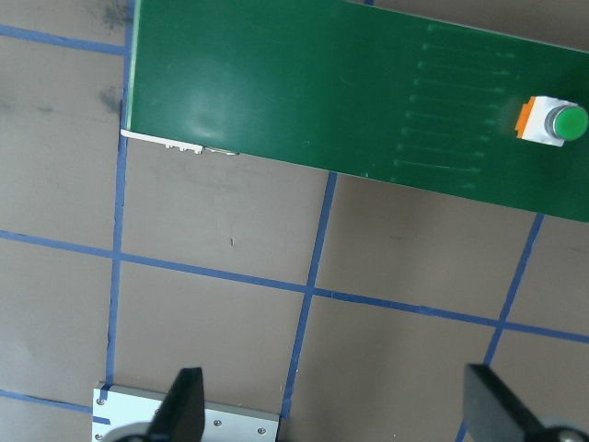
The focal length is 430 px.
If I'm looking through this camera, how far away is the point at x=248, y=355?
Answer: approx. 55.2 centimetres
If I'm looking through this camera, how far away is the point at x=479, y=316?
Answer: approx. 52.2 centimetres
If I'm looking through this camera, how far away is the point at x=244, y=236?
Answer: approx. 50.7 centimetres
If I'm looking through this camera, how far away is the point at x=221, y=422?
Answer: approx. 56.7 centimetres
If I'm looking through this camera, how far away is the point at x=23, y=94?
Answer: approx. 47.2 centimetres
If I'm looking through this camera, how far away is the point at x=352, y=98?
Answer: approx. 39.3 centimetres
